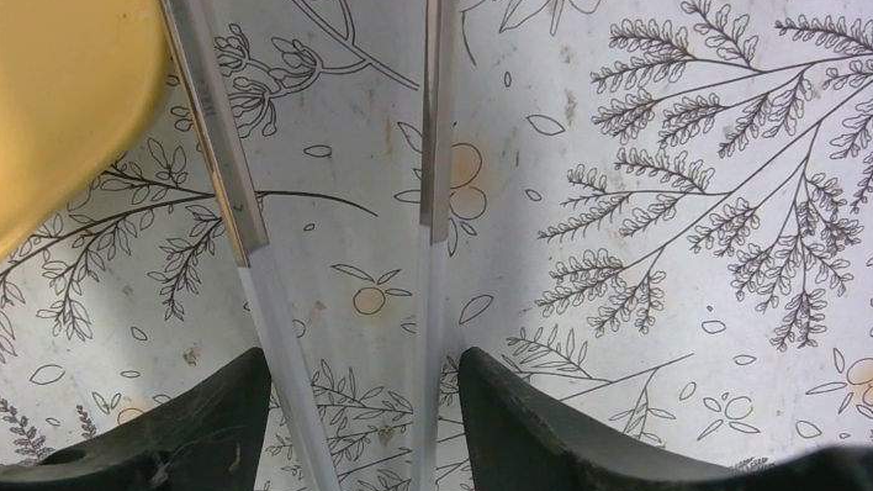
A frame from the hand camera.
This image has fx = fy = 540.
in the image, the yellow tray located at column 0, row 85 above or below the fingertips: above
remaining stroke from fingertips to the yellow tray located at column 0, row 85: 37 millimetres
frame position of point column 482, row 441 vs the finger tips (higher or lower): lower
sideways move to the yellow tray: 87 millimetres to the left
